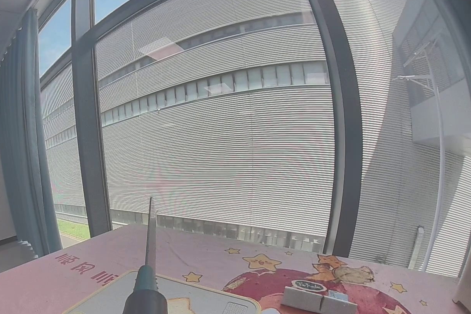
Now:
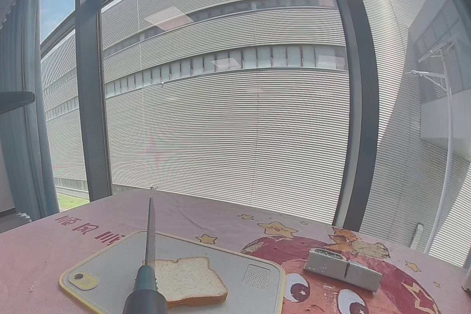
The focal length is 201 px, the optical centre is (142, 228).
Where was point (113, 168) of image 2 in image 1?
[111, 194]
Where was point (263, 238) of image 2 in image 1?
[246, 273]
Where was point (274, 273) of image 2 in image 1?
[250, 309]
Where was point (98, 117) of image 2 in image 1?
[96, 151]
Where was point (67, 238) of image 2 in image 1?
[66, 278]
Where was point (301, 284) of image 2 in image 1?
out of view
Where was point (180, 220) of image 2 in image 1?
[170, 257]
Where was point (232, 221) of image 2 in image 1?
[218, 256]
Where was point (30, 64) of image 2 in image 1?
[30, 96]
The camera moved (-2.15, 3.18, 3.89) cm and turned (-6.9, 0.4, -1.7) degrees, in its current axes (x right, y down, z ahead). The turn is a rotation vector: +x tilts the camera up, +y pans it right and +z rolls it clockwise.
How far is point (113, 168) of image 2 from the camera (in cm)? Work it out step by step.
Same point in image 1: (111, 194)
Lens distortion: small
With the camera's turn undone = (111, 194) rotated by (6.9, -0.4, 1.7) degrees = (110, 167)
Parallax in x = 110 - 113 = -3 px, too small to triangulate
Estimated depth ~ 143.2 cm
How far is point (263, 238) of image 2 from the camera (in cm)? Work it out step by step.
Same point in image 1: (246, 273)
Lens distortion: too large to triangulate
Estimated depth ~ 33.2 cm
